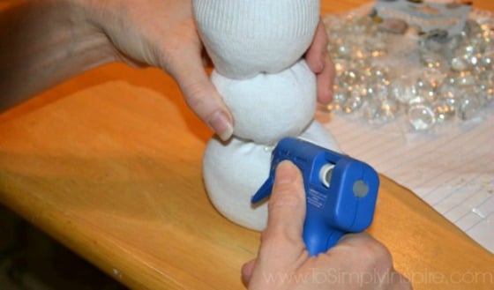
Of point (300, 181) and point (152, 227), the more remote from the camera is point (152, 227).
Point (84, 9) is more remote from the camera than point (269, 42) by 16.6 centimetres.
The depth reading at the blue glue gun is 61.7 centimetres.
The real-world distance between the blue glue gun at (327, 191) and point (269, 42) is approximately 11.4 centimetres.
